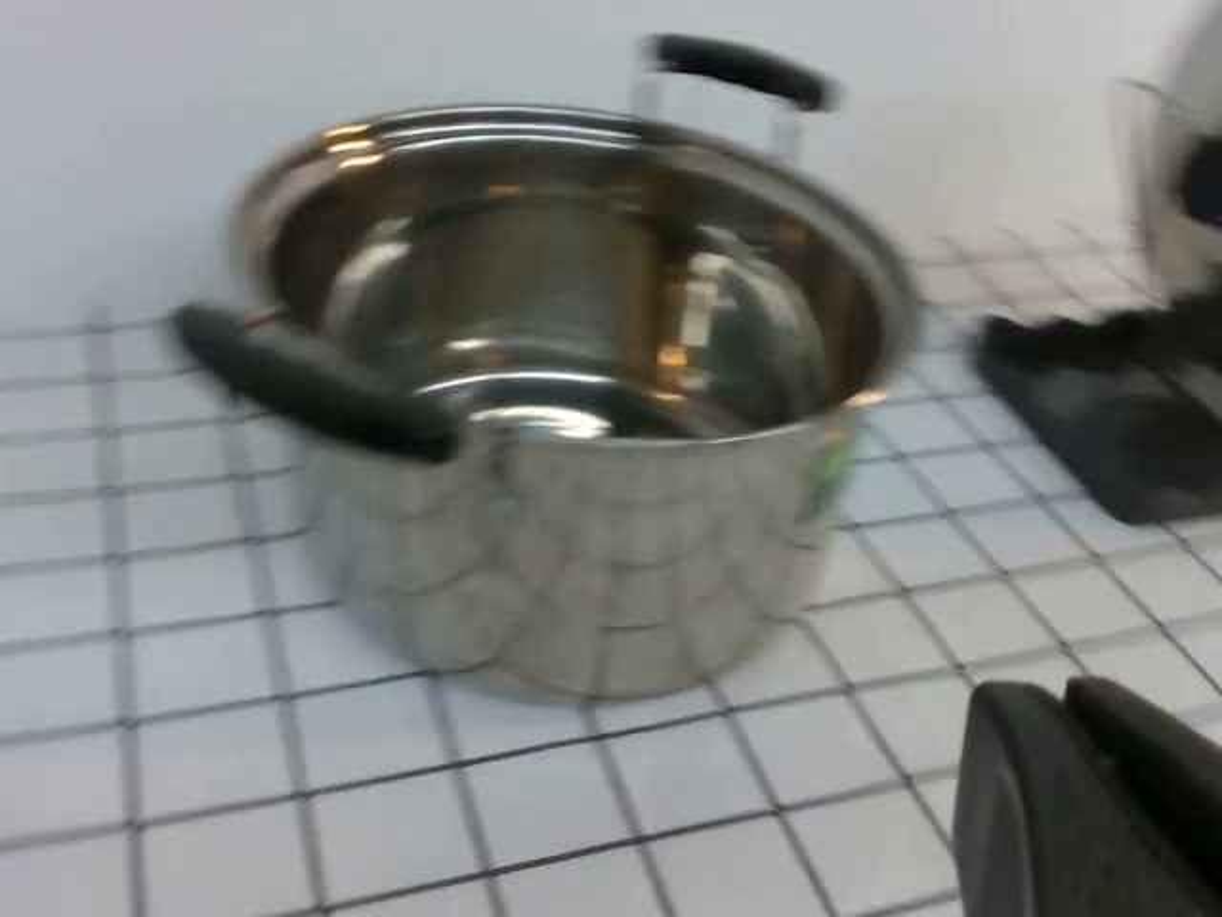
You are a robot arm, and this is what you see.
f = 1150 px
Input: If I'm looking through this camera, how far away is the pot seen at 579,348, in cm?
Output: 53.5 cm.
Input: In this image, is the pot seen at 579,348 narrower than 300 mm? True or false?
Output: True.
